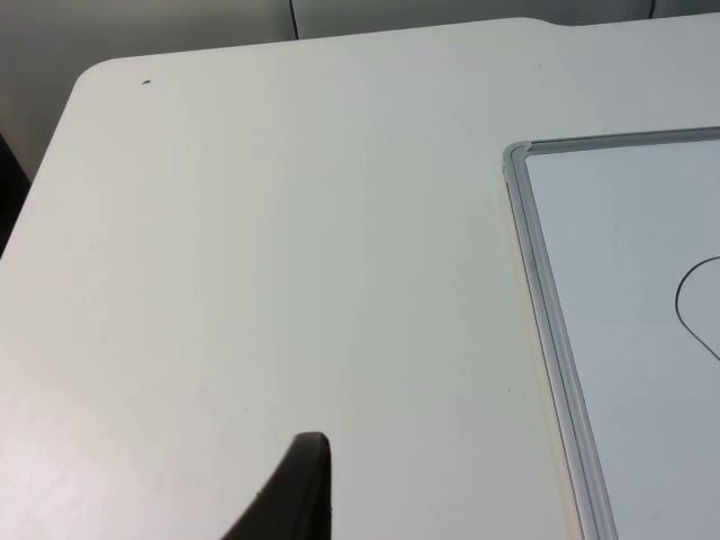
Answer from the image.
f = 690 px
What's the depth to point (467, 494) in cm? The camera is 39.9 centimeters from point (467, 494).
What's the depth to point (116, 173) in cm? The camera is 63.1 centimeters from point (116, 173).
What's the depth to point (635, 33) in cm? The camera is 69.9 centimeters from point (635, 33).
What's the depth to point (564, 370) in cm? The camera is 44.1 centimeters from point (564, 370).
